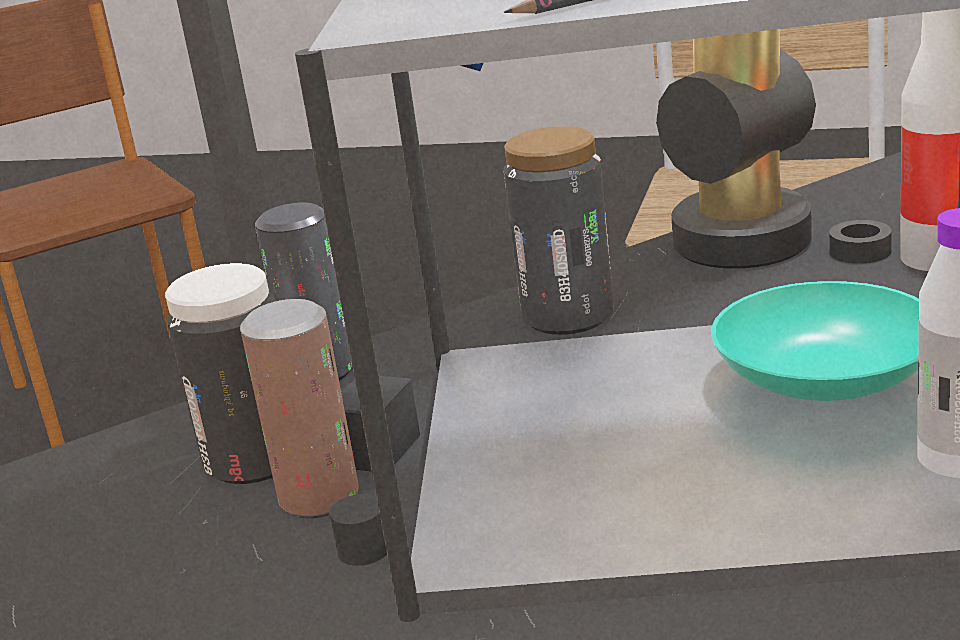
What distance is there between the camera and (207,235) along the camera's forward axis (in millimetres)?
3963

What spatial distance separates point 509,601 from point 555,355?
282mm

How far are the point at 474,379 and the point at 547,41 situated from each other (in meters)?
0.401

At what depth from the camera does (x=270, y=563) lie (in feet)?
2.687

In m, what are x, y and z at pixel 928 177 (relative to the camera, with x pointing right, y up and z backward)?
(0.350, 0.111, -1.049)

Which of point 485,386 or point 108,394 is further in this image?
point 108,394

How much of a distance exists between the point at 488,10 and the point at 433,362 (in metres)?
0.432

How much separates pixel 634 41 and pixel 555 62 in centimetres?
373.3

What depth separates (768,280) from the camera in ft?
3.622

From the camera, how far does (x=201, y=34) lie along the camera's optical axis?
2.347m

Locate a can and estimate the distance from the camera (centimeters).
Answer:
[300,406], 82.2 centimeters

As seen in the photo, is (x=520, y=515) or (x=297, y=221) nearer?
(x=520, y=515)

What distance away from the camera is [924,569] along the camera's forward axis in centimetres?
72.8

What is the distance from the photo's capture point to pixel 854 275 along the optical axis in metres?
1.092

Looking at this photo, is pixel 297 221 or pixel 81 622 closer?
pixel 81 622

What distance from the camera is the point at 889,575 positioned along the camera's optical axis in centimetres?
73.0

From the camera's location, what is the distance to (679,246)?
45.83 inches

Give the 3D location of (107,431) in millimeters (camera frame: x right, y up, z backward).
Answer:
(-279, -84, -1006)
